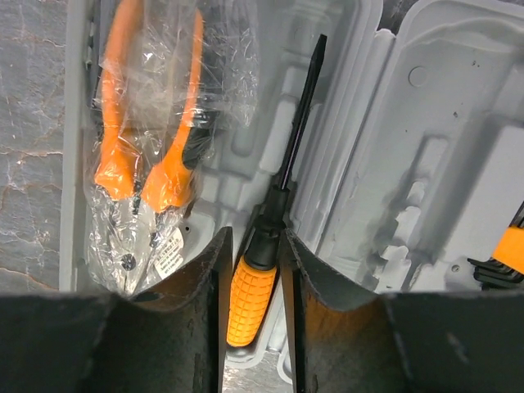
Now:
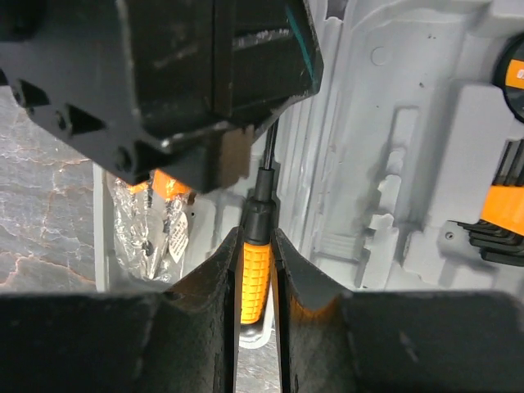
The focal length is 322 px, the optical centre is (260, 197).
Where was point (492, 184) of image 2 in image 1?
[509, 226]
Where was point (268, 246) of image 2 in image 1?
[273, 270]
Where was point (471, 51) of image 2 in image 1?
[512, 86]
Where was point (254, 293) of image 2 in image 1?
[252, 315]
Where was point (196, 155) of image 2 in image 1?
moved
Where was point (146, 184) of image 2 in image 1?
[133, 192]
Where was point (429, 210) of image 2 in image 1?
[444, 245]
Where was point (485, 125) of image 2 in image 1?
[516, 168]
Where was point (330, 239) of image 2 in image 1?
[337, 263]
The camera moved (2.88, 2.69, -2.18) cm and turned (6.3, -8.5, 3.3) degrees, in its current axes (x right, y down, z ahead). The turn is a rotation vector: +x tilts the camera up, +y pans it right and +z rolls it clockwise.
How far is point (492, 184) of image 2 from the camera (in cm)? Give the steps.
In image 1: (509, 226)
Lens distortion: small
Without the rotation = (509, 226) rotated by (-6.3, 8.5, -3.3) degrees = (603, 251)
Parallax in x = 603 - 492 = 111 px
Pixels from centre = 603 - 260 = 343 px
Depth = (focal length * move right - pixels from centre * move ahead) / parallax = (322 * 2.88 - 343 * (-2.18)) / 111 = (927.36 - (-747.74)) / 111 = 1675.1 / 111 = 15.1 cm
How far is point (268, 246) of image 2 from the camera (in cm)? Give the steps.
In image 1: (273, 270)
Lens distortion: small
Without the rotation = (273, 270) rotated by (-6.3, 8.5, -3.3) degrees = (328, 308)
Parallax in y = 308 - 246 = 62 px
Pixels from centre = 308 - 197 = 111 px
Depth = (focal length * move down - pixels from centre * move ahead) / parallax = (322 * 2.69 - 111 * (-2.18)) / 62 = (866.18 - (-241.98)) / 62 = 1108.16 / 62 = 17.9 cm
